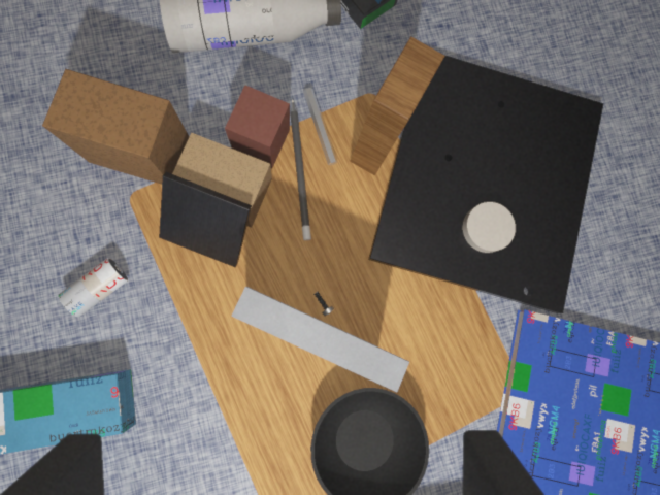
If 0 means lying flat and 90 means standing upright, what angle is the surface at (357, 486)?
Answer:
Approximately 50°
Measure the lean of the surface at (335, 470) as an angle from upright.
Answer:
Approximately 42°
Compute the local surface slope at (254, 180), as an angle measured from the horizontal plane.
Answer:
Approximately 0°
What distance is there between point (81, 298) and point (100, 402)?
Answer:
Approximately 0.087 metres
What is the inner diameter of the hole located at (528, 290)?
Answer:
Approximately 0.009 metres
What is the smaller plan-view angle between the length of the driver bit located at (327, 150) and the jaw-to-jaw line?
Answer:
Approximately 72°
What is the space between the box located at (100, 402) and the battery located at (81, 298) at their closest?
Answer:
Approximately 0.051 metres
